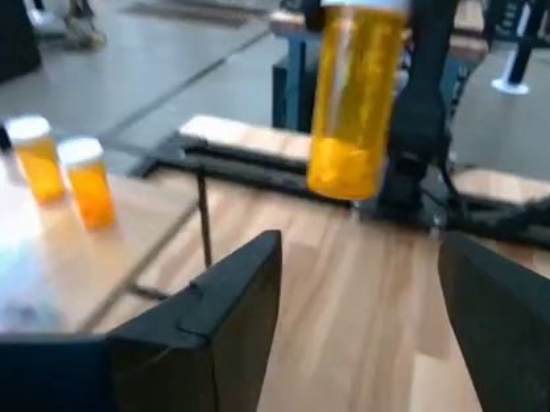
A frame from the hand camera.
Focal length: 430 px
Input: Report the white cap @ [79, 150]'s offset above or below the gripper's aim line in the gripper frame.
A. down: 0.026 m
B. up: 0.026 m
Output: A.
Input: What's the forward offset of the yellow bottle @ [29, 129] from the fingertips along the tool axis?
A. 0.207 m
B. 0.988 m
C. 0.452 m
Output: A.
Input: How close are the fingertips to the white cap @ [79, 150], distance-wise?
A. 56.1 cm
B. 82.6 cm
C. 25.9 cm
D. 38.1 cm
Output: C.
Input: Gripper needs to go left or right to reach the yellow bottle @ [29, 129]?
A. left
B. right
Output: A.
